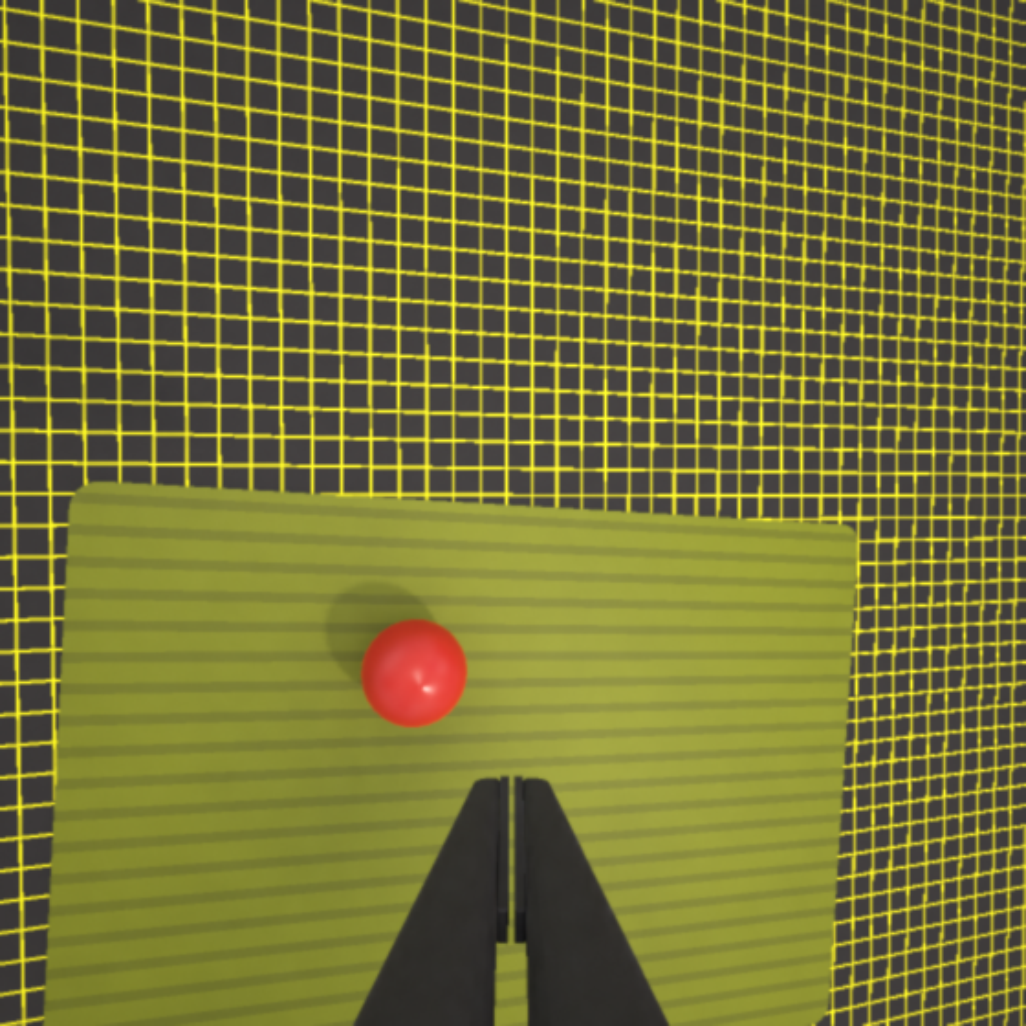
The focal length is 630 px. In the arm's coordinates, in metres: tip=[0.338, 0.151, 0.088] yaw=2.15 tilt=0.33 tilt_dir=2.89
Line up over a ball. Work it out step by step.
Ball: pixel (414, 673)
Spot straight below the gripper: (440, 659)
Error right in the image ≈ -0.011 m
Error up in the image ≈ -0.004 m
Image right, in the arm's axes = (cos(yaw), sin(yaw)) = (cos(2.15), sin(2.15)) = (-0.547, 0.837)
Image up, in the arm's axes = (-sin(yaw), cos(yaw)) = (-0.837, -0.547)
Move = error right * image right + error up * image up = -0.011 * (-0.547, 0.837) + (-0.004) * (-0.837, -0.547) = (0.009, -0.007) m
Target = tip + move = (0.338, 0.151) + (0.009, -0.007) = (0.347, 0.144) m
Length of the move = sqrt(0.009^2 + (-0.007)^2) = 0.011 m
Already lined up (within 0.02 m)? 0.011 < 0.02, so yes
